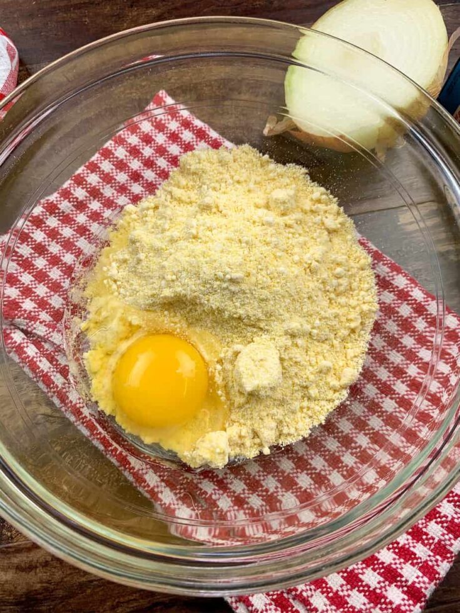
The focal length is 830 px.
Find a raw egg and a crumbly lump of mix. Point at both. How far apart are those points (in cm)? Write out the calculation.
Raw egg: pixel (159, 380), depth ≈ 34.8 cm
Crumbly lump of mix: pixel (238, 300), depth ≈ 34.3 cm
Difference across the image ≈ 4.7 cm
Depth difference = 34.8 - 34.3 = 0.5 cm
Total distance = √(difference across the image² + depth difference²) = √(4.7² + 0.5²) = 4.7 cm
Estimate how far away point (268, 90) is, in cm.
38.2
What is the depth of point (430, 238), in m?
0.374
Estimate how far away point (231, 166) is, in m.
0.370
